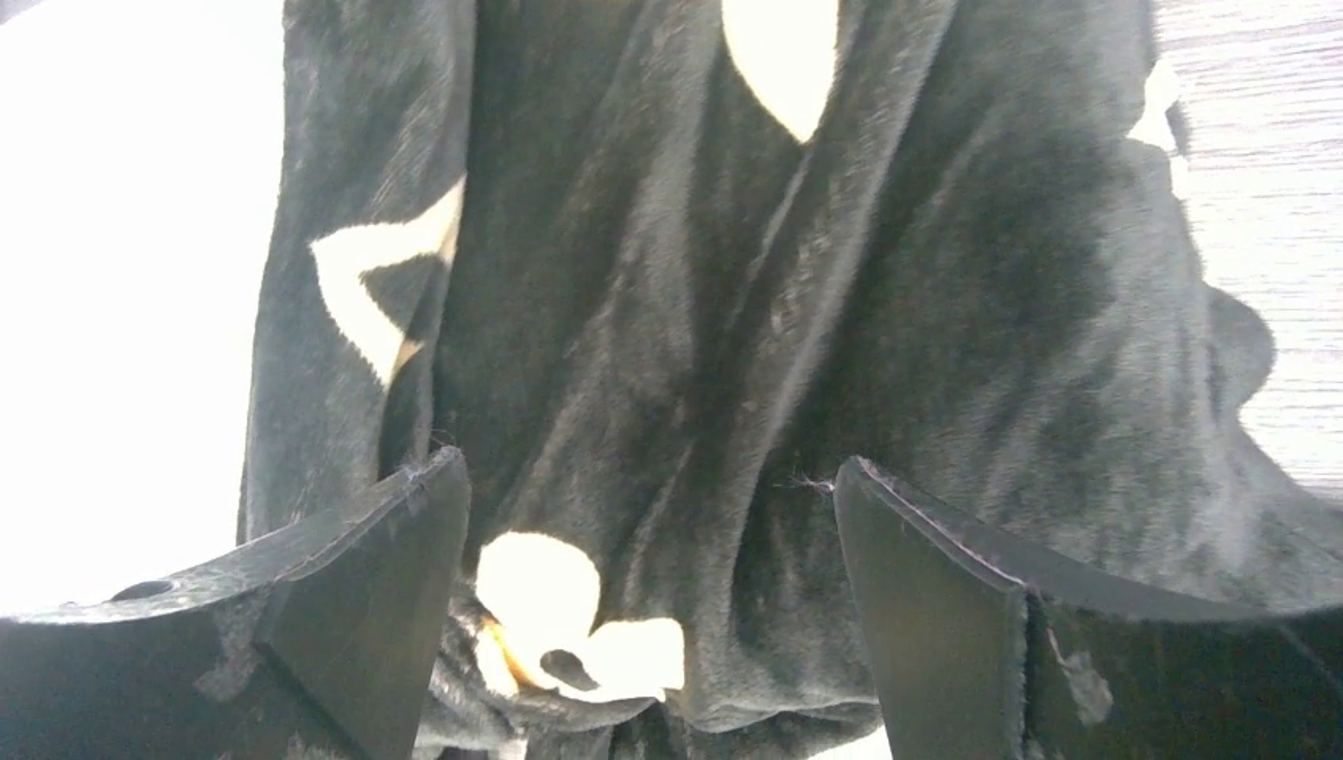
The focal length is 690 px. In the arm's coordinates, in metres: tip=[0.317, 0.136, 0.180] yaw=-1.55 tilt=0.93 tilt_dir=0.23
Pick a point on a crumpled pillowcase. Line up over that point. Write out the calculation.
Crumpled pillowcase: pixel (713, 364)
Going straight down, the gripper lands at: (711, 451)
Offset right in the picture ≈ 0.000 m
Offset up in the picture ≈ 0.027 m
Picture right, in the arm's axes = (cos(yaw), sin(yaw)) = (cos(-1.55), sin(-1.55)) = (0.021, -1.000)
Picture up, in the arm's axes = (-sin(yaw), cos(yaw)) = (1.000, 0.021)
Move = offset right × picture right + offset up × picture up = 0.000 × (0.021, -1.000) + 0.027 × (1.000, 0.021) = (0.027, 0.001) m
Target = tip + move = (0.317, 0.136) + (0.027, 0.001) = (0.344, 0.137) m
Distance to move = √(0.027² + 0.001²) = 0.027 m
Lined up before moving (within 0.02 m)? 0.027 ≥ 0.02, so no
